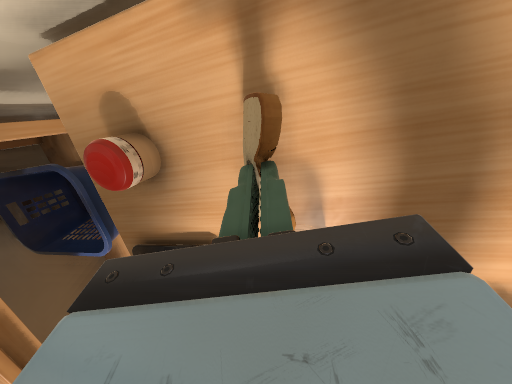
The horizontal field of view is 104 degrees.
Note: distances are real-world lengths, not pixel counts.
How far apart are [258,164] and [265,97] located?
0.044 meters

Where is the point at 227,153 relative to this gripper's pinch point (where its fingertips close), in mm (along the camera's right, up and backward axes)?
(-38, 34, -92)

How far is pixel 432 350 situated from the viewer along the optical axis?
35mm

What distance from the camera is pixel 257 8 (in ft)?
0.590

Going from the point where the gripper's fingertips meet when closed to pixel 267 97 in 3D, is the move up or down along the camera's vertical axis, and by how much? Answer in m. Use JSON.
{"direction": "up", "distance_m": 0.044}

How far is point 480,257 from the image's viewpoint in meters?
0.218

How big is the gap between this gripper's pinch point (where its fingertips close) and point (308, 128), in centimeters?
9.4

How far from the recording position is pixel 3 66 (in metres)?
0.348

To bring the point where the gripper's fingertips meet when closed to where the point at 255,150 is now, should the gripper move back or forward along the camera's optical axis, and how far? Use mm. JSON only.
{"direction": "back", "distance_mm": 19}

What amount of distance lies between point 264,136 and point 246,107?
40 millimetres

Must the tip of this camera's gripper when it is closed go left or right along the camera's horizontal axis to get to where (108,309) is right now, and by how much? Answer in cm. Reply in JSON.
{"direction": "left", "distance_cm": 4.6}

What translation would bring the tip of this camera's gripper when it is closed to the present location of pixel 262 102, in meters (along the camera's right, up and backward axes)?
(0.001, 0.040, 0.034)

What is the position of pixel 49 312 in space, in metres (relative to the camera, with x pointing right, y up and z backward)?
(-1.090, -0.636, -1.054)

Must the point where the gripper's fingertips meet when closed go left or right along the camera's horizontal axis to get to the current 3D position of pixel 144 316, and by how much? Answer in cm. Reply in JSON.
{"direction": "left", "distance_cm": 3.3}

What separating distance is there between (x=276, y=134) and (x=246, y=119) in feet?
0.111

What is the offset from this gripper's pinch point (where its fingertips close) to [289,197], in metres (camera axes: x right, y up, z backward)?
(0.038, -0.020, -0.095)

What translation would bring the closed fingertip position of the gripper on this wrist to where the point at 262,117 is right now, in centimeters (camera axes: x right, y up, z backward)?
(0.1, 3.1, 3.3)

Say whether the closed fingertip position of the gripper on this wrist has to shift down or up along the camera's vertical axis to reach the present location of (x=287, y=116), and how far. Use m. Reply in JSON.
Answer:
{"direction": "up", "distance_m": 0.066}

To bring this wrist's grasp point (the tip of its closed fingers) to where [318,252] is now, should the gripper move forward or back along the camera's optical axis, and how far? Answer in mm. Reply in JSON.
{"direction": "back", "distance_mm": 95}

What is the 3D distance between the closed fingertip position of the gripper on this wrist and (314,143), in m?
0.094
